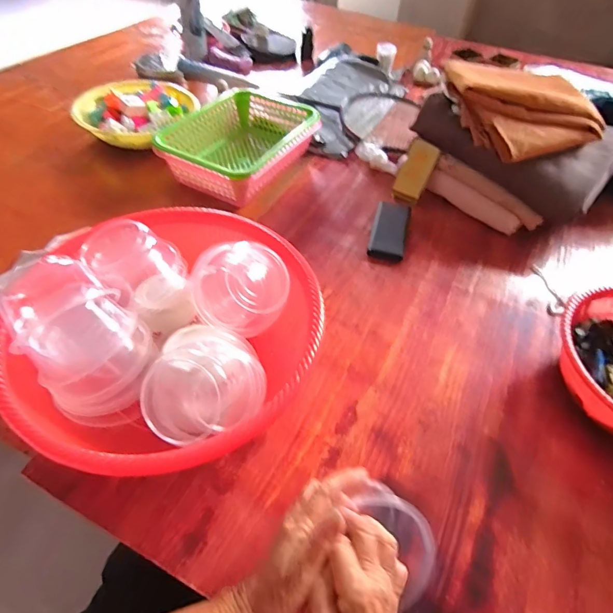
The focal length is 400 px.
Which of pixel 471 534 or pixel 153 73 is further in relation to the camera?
pixel 153 73

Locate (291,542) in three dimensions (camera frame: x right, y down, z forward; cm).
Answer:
(-1.2, 19.1, 32.5)

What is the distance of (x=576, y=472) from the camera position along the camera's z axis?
18.76 inches

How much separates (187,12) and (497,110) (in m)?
0.895

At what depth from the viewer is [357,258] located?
0.689 metres

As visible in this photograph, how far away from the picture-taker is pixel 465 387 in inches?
21.44

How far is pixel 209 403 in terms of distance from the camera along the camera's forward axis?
1.400 ft

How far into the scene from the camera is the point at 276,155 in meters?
0.751

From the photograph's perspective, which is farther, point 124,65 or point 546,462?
point 124,65

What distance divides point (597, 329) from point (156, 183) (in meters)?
0.802

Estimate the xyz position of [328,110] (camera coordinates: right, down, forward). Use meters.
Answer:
(0.054, -0.494, 1.010)

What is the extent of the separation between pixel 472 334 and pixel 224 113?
0.677m

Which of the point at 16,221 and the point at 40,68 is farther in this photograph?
the point at 40,68

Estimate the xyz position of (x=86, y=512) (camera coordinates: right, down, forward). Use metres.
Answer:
(-0.234, 0.219, 0.427)

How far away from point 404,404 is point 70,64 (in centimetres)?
127.4

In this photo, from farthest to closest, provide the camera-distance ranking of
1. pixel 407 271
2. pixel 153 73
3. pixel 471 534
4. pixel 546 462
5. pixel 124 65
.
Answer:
1. pixel 124 65
2. pixel 153 73
3. pixel 407 271
4. pixel 546 462
5. pixel 471 534

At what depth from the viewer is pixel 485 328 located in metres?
0.610

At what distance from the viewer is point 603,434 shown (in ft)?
1.661

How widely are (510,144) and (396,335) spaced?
37.7cm

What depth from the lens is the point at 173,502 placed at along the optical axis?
436 mm

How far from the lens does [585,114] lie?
2.256ft

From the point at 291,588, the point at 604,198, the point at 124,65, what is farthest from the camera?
the point at 124,65

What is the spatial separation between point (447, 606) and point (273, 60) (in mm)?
1338
